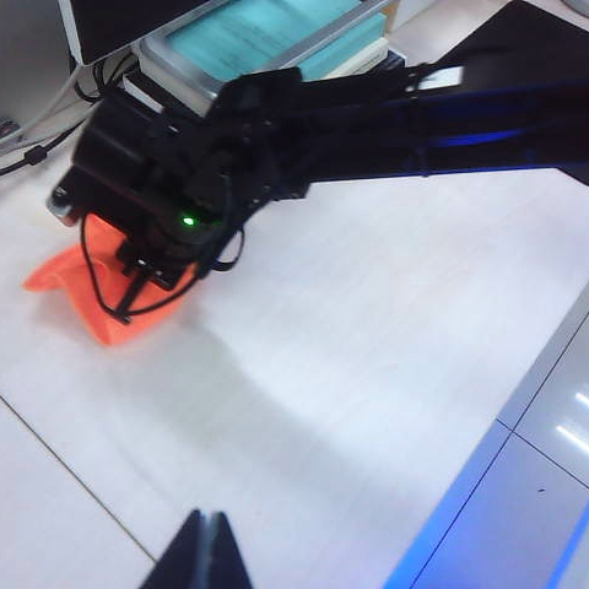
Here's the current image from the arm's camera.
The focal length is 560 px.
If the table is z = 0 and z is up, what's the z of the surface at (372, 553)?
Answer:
0.0 inches
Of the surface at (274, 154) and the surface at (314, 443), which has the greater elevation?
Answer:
the surface at (274, 154)
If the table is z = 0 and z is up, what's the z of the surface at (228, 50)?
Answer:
3.9 inches
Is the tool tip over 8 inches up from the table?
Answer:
yes
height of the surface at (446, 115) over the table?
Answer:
11.0 inches
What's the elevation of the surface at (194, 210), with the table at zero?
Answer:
6.9 inches
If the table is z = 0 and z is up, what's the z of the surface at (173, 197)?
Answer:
7.1 inches
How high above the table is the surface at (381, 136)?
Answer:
10.1 inches
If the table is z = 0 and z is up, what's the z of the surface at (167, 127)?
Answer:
8.4 inches
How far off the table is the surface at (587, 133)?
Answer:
11.5 inches
